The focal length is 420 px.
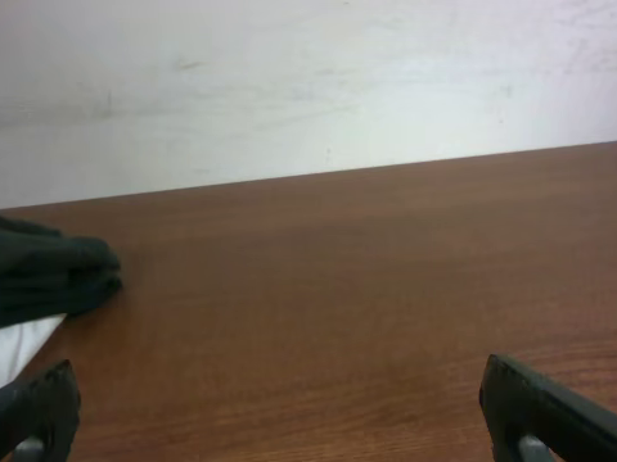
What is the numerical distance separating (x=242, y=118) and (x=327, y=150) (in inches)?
5.15

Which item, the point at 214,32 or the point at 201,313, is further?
the point at 214,32

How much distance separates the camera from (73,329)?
0.355 metres

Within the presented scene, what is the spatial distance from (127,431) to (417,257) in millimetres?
302

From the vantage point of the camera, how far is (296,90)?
56.6 centimetres

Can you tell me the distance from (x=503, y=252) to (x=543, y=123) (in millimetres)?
324

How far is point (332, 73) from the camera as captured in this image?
0.563m

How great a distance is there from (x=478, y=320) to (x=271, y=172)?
364 millimetres

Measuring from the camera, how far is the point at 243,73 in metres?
0.544

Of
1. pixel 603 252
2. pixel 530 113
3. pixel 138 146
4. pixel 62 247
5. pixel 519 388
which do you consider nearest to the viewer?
pixel 519 388

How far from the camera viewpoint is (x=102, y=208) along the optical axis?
55.8cm

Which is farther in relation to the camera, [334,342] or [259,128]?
[259,128]

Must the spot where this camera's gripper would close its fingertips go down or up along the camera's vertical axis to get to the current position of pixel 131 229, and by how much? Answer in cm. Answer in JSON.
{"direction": "up", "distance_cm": 3.6}

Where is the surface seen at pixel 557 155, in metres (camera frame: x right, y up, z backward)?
(0.372, 0.113, -0.646)

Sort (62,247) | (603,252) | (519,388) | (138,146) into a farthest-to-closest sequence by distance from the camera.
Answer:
(138,146), (603,252), (62,247), (519,388)

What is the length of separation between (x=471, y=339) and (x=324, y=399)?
0.421 feet

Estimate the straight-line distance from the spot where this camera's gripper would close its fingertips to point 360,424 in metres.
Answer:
0.202

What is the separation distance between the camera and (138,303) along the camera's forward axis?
1.259 ft

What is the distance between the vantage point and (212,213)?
530mm

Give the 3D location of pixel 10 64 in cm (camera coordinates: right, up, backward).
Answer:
(-37.0, 20.7, -49.2)

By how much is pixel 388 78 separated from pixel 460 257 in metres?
0.283

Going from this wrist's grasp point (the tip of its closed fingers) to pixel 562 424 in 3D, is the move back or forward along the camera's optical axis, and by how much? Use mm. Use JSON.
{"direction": "back", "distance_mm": 23}

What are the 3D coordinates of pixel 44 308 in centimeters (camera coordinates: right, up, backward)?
(-21.0, -6.2, -31.8)

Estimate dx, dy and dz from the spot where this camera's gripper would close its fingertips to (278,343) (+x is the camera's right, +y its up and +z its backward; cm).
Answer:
(-1.8, -5.6, -23.9)

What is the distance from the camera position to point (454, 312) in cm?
36.0

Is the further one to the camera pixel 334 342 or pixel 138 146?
pixel 138 146

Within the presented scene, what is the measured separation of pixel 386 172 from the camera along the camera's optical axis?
0.617m
